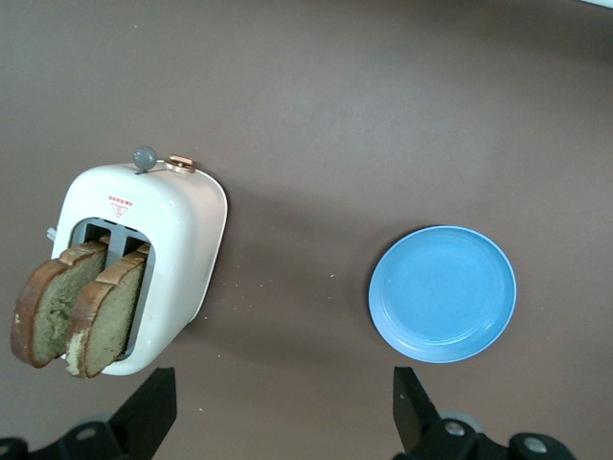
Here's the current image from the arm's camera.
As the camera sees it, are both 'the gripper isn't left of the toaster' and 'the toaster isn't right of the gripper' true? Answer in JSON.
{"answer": "yes"}
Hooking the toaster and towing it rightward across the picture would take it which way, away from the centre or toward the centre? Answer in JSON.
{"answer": "toward the centre"}
